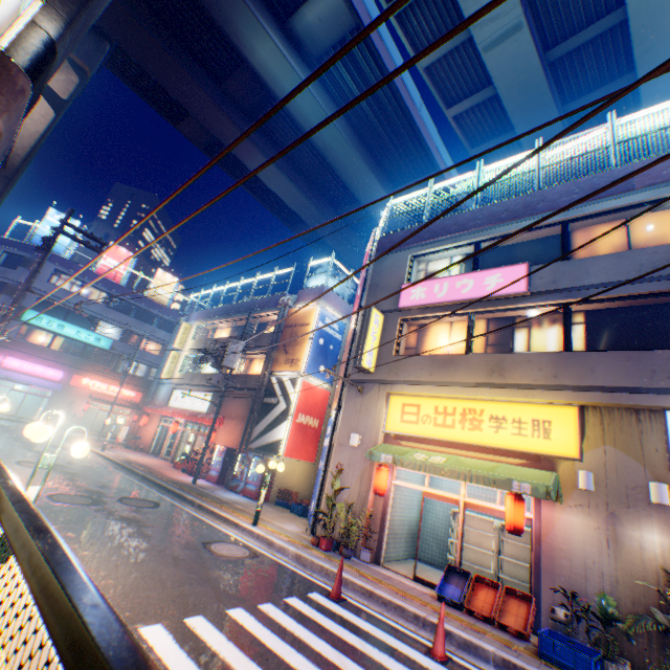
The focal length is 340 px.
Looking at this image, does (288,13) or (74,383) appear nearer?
(288,13)

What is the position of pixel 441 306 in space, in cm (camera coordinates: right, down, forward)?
(391, -106, 1231)

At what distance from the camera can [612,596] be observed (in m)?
7.13

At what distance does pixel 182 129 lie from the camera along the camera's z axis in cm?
2858

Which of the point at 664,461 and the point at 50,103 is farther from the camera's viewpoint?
the point at 50,103

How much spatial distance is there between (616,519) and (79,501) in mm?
14566

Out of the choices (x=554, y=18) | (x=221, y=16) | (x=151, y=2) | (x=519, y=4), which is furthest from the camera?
(x=151, y=2)

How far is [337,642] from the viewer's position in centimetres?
579

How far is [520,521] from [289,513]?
33.6 ft

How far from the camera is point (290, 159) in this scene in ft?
96.0

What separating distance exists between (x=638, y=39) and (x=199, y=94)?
25.1 m

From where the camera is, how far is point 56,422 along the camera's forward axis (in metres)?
33.1

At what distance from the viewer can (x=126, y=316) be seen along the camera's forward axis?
38.2 metres

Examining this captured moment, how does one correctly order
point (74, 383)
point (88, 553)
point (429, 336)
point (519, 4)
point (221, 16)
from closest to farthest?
point (88, 553), point (429, 336), point (519, 4), point (221, 16), point (74, 383)

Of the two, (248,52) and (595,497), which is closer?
(595,497)

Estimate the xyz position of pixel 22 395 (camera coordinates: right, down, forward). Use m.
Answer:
(-31.39, 6.05, 33.66)

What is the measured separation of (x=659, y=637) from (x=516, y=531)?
274 cm

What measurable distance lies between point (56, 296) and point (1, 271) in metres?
4.58

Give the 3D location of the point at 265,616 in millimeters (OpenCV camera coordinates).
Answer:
(-1267, 5116, 6098)

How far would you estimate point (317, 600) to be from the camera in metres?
7.28

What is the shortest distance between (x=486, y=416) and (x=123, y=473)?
17144 mm

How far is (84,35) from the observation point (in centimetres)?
1083

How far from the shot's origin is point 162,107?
27.5m
